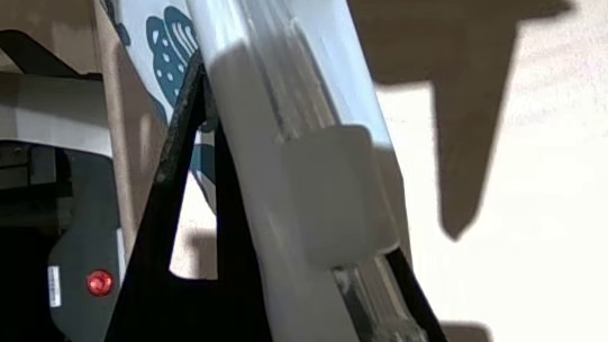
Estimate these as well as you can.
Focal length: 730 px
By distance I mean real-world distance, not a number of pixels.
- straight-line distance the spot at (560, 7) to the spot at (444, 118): 54mm
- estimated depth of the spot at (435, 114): 248mm
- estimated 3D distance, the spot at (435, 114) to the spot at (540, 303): 65mm
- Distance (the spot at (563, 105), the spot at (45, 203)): 667mm
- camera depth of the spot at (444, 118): 248mm
